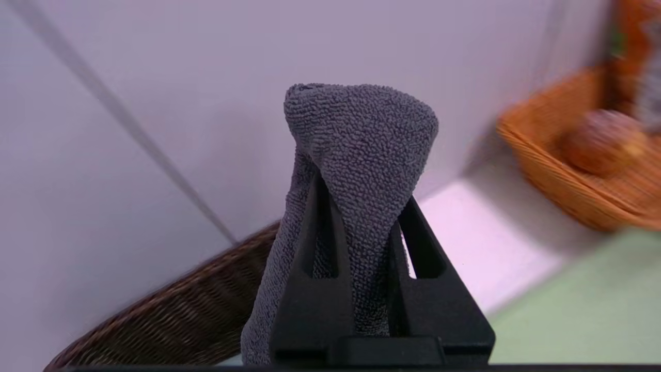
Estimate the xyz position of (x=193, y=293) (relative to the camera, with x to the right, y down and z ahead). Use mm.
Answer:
(-144, 110, 349)

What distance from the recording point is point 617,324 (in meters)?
0.318

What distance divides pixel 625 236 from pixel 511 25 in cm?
26.4

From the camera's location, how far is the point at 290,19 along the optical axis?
0.230 metres

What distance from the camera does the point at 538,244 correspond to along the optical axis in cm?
38.8

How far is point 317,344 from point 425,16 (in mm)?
286

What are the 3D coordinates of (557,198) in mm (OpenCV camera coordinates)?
(274, 12, 396)

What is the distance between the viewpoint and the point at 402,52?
0.952ft

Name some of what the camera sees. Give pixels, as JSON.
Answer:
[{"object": "rolled dark grey cloth", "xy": [361, 129]}]

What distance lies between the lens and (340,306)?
74 mm

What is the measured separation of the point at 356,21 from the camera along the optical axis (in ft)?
0.828

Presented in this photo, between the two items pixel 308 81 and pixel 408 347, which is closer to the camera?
pixel 408 347

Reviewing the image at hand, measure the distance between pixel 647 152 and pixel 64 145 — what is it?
0.611m

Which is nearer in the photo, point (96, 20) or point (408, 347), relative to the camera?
point (408, 347)

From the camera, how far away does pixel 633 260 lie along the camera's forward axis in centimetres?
35.1

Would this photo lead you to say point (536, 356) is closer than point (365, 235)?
No

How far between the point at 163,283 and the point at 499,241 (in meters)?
0.386

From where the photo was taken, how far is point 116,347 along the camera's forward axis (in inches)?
13.23
